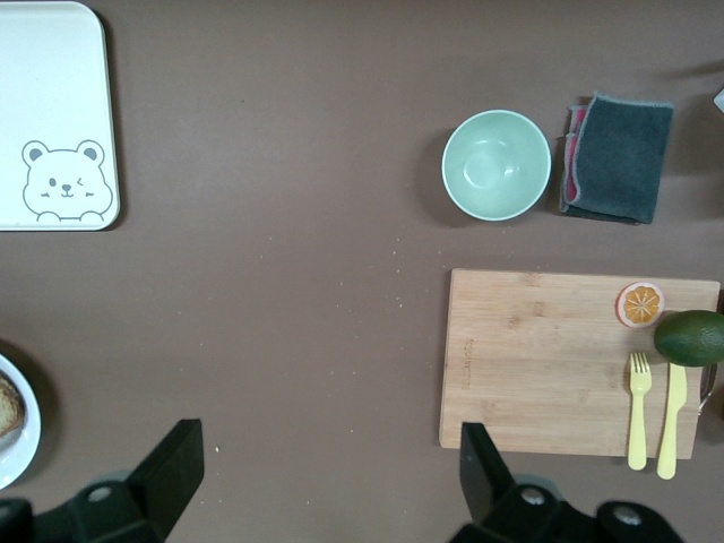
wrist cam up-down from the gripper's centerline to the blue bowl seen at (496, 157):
15 centimetres up.
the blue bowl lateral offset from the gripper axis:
17 centimetres to the right.
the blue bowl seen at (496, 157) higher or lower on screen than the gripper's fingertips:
Higher.
